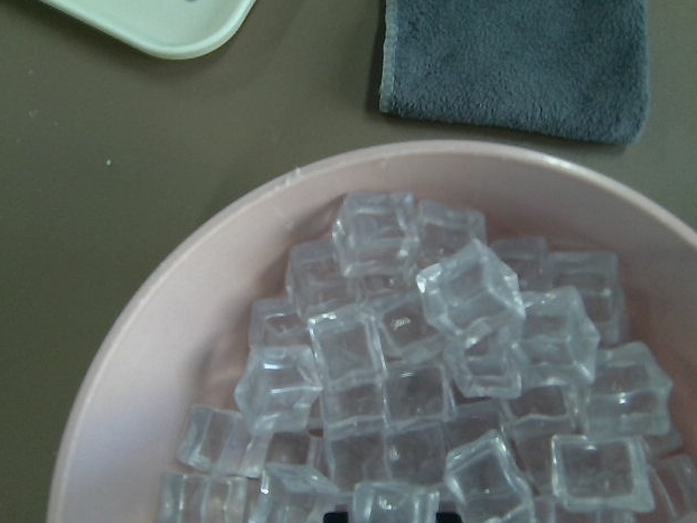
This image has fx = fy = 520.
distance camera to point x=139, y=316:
0.145 m.
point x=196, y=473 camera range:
0.179 m.
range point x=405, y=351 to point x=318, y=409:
0.036 m.
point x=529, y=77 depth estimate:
0.242 m.
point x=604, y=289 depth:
0.164 m.
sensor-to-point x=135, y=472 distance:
0.165 m.
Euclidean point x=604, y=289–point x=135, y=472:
0.160 m.
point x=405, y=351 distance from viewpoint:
0.171 m.
